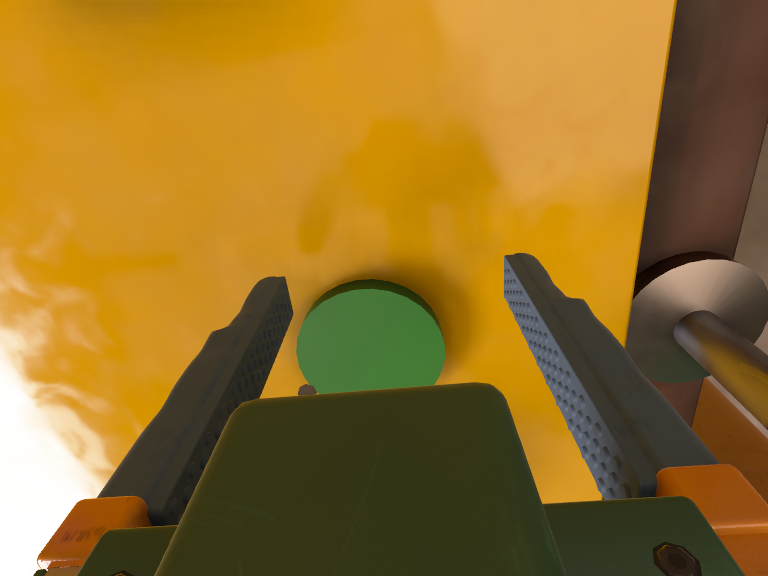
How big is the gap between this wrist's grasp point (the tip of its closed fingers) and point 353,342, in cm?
5.0

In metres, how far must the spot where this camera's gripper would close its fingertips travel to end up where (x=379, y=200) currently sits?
0.041

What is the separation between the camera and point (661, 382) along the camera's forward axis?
9.41 inches

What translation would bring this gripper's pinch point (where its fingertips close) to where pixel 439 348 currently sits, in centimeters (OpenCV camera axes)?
(2.2, 2.9, 3.8)

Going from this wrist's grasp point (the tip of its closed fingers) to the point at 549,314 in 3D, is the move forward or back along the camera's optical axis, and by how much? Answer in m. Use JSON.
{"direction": "back", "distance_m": 0.047}

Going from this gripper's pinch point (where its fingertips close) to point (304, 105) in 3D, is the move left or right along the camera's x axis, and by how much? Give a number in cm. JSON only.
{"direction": "left", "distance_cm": 3.5}

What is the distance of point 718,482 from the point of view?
2.71 inches

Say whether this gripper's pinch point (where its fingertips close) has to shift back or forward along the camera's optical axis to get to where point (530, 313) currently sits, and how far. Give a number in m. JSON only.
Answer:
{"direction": "back", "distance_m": 0.036}

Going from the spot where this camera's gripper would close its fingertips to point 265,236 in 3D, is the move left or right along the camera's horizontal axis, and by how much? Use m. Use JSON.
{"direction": "left", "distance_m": 0.056}

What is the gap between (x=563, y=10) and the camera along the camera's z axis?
0.156m

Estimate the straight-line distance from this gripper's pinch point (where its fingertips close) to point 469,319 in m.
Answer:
0.058

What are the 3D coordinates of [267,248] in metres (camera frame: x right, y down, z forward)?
(-0.052, -0.018, 0.198)

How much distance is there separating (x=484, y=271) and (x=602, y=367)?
0.105 meters

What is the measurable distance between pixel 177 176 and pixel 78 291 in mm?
80

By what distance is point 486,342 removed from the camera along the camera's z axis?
0.711 ft

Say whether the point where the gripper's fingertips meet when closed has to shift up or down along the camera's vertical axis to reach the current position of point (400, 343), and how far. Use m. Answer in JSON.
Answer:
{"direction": "down", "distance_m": 0.027}

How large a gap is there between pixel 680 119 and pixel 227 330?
19.2cm

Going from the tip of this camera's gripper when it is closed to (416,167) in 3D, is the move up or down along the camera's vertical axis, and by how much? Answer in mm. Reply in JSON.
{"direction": "up", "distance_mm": 48}

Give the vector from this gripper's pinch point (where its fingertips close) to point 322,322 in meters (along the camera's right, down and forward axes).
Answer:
(-0.032, 0.017, 0.034)

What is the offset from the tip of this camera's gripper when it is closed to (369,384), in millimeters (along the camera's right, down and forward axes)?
(-11, 48, 49)
